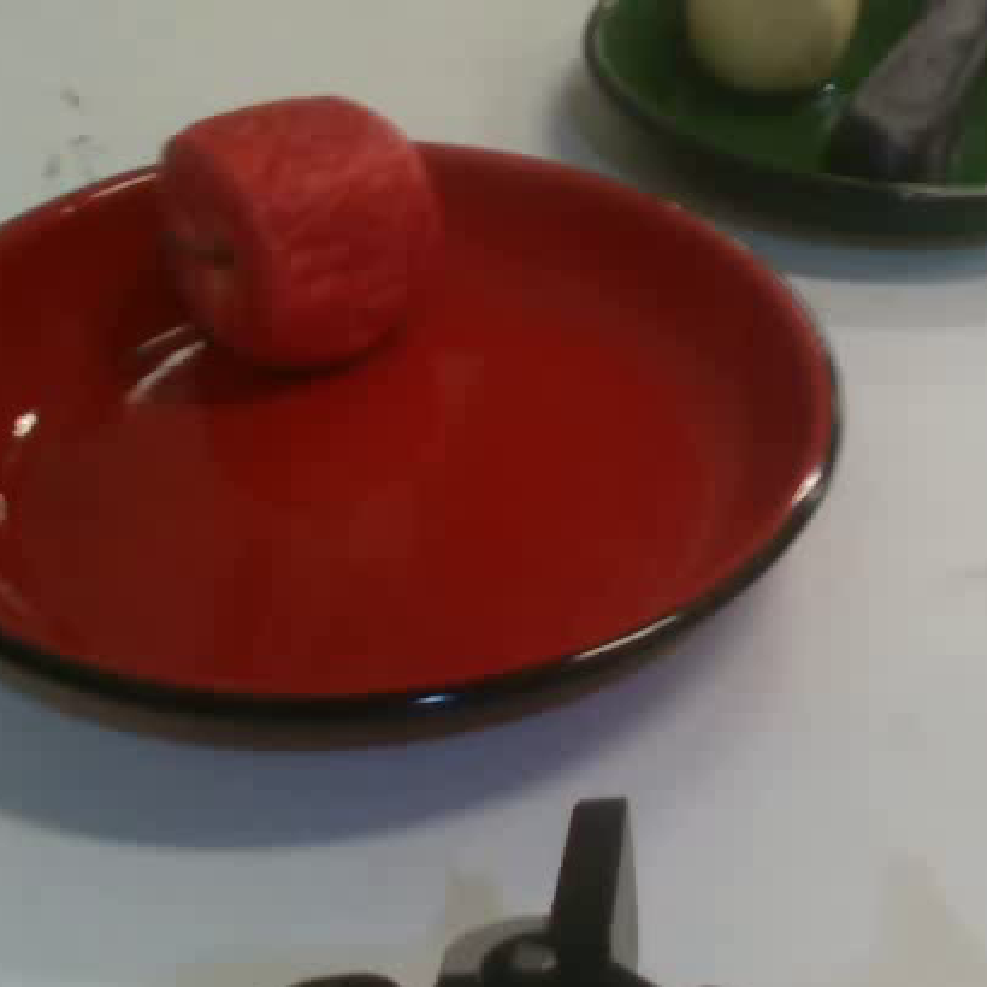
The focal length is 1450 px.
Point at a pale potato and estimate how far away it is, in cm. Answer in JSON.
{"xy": [759, 46], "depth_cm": 56.7}
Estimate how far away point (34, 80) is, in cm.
54.0
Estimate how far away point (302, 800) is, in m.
0.316
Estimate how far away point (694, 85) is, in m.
0.583
